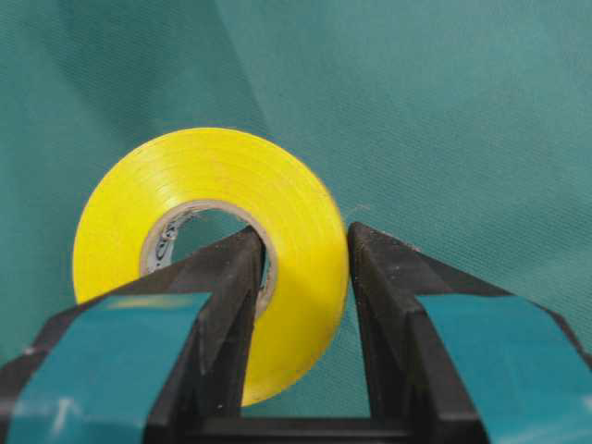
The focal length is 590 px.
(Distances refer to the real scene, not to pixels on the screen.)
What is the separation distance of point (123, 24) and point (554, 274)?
0.674 feet

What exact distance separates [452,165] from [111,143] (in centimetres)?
14.3

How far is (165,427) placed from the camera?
0.07 m

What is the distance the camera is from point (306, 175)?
13.6 centimetres

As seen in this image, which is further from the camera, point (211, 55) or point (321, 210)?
point (211, 55)

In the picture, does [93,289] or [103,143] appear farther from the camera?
[103,143]

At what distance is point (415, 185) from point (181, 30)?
0.12m

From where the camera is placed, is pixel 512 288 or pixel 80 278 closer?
pixel 80 278

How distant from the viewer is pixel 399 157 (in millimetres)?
237

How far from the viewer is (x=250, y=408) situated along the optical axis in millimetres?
242

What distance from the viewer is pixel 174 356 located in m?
0.08

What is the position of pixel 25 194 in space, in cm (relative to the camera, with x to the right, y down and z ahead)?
(-11.9, -0.9, 26.2)

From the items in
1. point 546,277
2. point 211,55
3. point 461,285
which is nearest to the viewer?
point 461,285

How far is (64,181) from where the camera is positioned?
0.850ft

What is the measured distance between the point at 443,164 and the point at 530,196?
0.114 feet

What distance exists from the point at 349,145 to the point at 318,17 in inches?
2.17

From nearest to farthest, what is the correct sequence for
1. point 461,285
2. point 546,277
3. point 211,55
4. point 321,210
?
point 461,285
point 321,210
point 546,277
point 211,55

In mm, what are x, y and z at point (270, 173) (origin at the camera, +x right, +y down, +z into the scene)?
(-5, -10, 136)

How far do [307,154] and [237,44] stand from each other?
0.06 m

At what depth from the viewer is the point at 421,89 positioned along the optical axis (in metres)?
0.24

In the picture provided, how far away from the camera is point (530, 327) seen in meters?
0.08

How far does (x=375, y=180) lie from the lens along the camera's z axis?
0.24m

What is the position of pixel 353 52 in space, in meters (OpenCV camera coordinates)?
(0.024, -0.066, 0.242)
